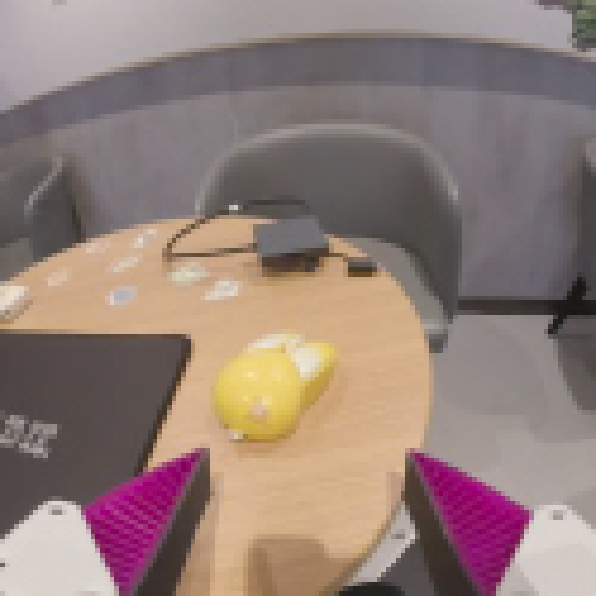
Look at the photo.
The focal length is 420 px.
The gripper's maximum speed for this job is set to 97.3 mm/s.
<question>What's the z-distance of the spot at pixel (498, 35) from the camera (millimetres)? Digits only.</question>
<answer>984</answer>
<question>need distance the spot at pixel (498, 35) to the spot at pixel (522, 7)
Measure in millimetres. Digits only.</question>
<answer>143</answer>
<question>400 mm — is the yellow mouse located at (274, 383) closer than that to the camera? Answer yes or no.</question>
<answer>yes</answer>
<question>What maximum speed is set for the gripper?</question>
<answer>97.3 mm/s</answer>
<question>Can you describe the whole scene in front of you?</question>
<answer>A round wooden table holds a yellow and white object, part of a dark flat item, a black box with a cable, and some small sticker-like pieces. Grey chairs stand around the table in front of a curved grey wall or partition. Two gripper fingers with magenta ridged parts reach in from the bottom of the view.</answer>
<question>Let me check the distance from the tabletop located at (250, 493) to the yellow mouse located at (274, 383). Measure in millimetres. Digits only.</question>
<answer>74</answer>
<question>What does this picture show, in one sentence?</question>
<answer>It shows a gripper facing a round wooden table with a yellow and white object and some electronics on it, with grey chairs nearby.</answer>
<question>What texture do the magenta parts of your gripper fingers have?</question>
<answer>They are covered in fine parallel ridges.</answer>
